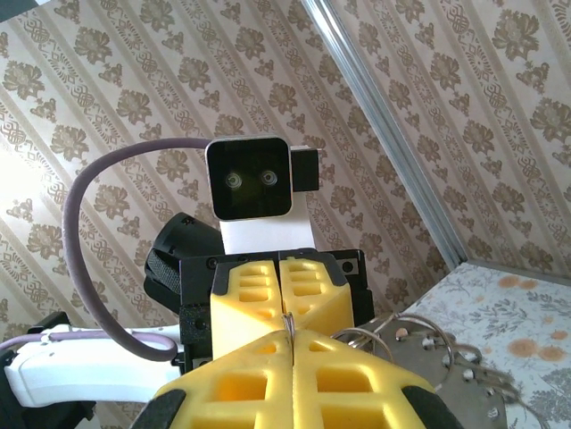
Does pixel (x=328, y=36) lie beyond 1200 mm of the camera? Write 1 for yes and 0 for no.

0

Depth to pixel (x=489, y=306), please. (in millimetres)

673 mm

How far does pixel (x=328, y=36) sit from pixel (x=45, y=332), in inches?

30.0 in

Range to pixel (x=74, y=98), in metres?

0.673 m

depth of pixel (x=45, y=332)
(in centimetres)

35.2 cm

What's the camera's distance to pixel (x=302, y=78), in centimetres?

79.5 cm

